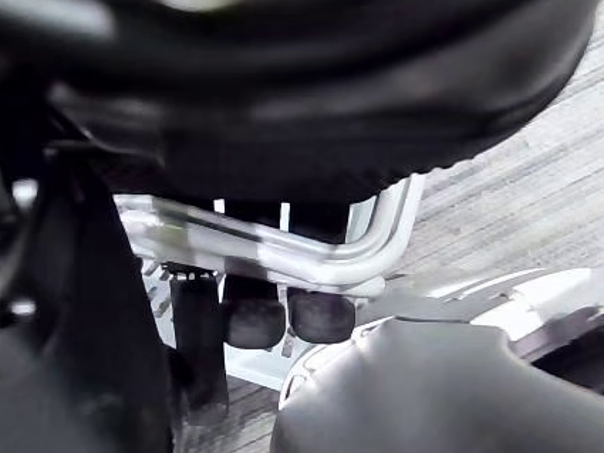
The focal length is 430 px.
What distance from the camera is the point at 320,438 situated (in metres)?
0.12

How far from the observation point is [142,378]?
6.3cm

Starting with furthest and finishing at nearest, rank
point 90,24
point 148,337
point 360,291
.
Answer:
1. point 360,291
2. point 148,337
3. point 90,24

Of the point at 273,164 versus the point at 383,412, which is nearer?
the point at 273,164

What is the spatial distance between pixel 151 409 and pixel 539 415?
8.2cm

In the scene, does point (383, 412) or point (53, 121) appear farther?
point (383, 412)

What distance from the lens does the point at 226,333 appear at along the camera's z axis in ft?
0.37

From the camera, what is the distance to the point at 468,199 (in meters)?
0.76

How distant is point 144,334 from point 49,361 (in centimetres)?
1.9

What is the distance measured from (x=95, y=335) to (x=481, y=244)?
77.1cm

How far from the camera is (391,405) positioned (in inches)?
4.65

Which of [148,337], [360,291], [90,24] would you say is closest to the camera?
[90,24]

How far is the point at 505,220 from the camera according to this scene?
75.5 cm

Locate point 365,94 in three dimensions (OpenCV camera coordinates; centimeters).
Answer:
(0.7, -1.5, 5.2)

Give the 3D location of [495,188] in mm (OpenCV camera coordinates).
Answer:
(321, -62, 761)

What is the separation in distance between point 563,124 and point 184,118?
0.86 metres

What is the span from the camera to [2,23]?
4.1 centimetres

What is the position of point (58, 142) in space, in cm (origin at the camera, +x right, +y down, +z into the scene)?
(-3.0, -1.0, 5.1)

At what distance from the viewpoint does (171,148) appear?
5.6cm

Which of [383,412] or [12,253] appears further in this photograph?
[383,412]

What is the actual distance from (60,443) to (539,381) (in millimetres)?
103

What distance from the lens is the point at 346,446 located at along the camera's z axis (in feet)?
0.37

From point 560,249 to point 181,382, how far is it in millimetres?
797
